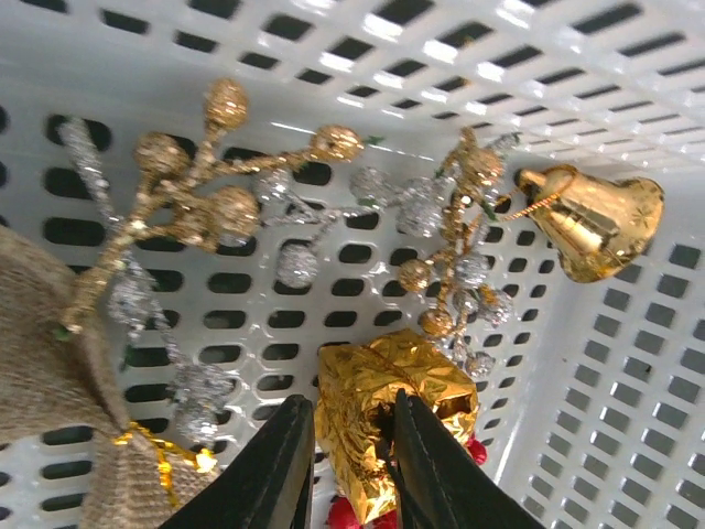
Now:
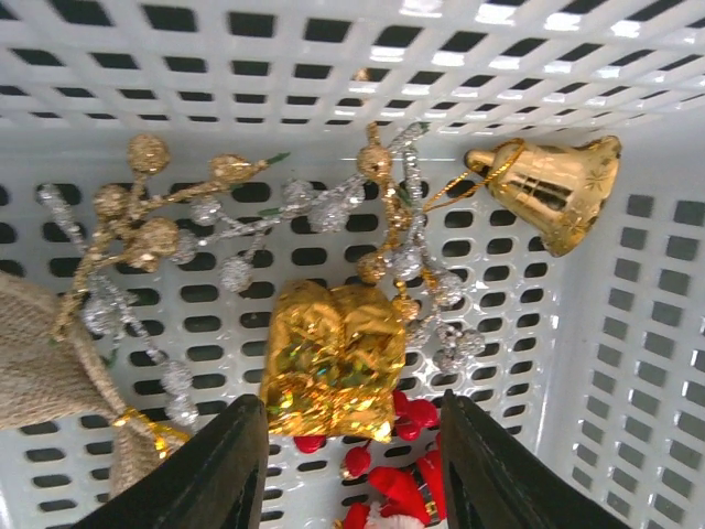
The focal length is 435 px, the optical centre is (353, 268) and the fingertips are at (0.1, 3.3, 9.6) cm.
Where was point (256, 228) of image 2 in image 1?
[329, 217]
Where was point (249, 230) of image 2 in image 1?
[318, 218]
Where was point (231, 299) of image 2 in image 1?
[265, 293]
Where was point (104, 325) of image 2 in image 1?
[136, 314]
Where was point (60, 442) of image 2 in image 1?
[7, 463]
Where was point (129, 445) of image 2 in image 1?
[128, 468]
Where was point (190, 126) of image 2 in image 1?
[283, 81]
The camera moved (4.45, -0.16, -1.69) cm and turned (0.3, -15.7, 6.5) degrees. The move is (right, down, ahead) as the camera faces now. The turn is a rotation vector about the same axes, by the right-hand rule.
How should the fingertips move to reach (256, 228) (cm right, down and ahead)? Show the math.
Match in image 1: (329, 217)
Lens distortion: small
Without the rotation = (329, 217) rotated by (-0.3, 15.7, -6.5) degrees = (444, 214)
Shift in x = 444 - 256 = 188 px
Pixels from centre = 444 - 353 = 91 px
Depth = (focal length * move right - pixels from centre * move ahead) / shift = (435 * 4.45 - 91 * (-1.69)) / 188 = (1935.75 - (-153.79)) / 188 = 2089.54 / 188 = 11.1 cm
Right of the camera = (x - centre x) * depth / focal length = (256 - 353) * 11.1 / 435 = -2.5 cm
Down from the camera = (y - centre y) * depth / focal length = (228 - 268) * 11.1 / 435 = -1.0 cm
From the fingertips = (right, down, depth) - fingertips = (-2.5, -1.0, 11.1) - (0.1, 3.3, 9.6) = (-2.6, -4.3, 1.5) cm
Is that point where the fingertips would close? no
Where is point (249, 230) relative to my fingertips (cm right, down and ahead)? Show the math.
Match in image 1: (318, 218)
Lens distortion: small
Without the rotation = (318, 218) rotated by (-0.3, 15.7, -6.5) degrees = (433, 217)
Shift in x = 433 - 249 = 184 px
Pixels from centre = 433 - 353 = 80 px
Depth = (focal length * move right - pixels from centre * move ahead) / shift = (435 * 4.45 - 80 * (-1.69)) / 184 = (1935.75 - (-135.2)) / 184 = 2070.95 / 184 = 11.3 cm
Right of the camera = (x - centre x) * depth / focal length = (249 - 353) * 11.3 / 435 = -2.7 cm
Down from the camera = (y - centre y) * depth / focal length = (230 - 268) * 11.3 / 435 = -1.0 cm
From the fingertips = (right, down, depth) - fingertips = (-2.7, -1.0, 11.3) - (0.1, 3.3, 9.6) = (-2.8, -4.3, 1.7) cm
Is that point where the fingertips would close? no
